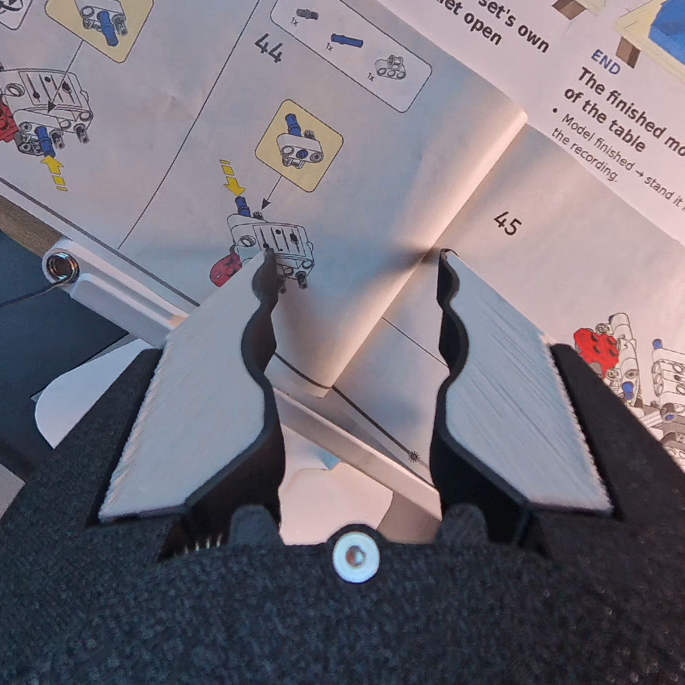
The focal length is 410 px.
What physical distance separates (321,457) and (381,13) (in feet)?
0.966

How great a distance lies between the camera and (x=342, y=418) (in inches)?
6.59

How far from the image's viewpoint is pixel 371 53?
0.124 m

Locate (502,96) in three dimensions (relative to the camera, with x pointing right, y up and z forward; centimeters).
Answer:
(5.5, 8.5, 12.8)

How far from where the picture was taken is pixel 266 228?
14.6cm

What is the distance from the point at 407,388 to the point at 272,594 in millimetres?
116

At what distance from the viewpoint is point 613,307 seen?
14.8 centimetres

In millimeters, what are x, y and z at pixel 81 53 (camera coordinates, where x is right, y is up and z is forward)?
(-89, 100, 134)

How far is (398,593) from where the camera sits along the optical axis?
5.2 cm

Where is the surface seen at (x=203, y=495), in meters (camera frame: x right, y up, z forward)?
(-0.021, -0.023, 0.067)

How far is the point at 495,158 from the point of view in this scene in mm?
133

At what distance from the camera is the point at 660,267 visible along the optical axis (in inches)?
5.61

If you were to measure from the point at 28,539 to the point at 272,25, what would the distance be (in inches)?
5.80

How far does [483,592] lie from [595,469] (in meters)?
0.031

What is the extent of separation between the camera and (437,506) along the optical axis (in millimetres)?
168

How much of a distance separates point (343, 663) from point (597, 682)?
0.086 feet

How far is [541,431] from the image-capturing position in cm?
7.4
